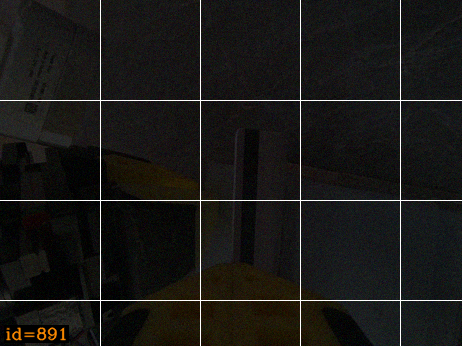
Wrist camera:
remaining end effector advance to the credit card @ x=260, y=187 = 1.4 in
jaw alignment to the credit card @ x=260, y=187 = right 0.4 in; up 0.5 in
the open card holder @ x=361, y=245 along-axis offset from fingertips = 0.9 in
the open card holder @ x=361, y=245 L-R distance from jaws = right 2.1 in
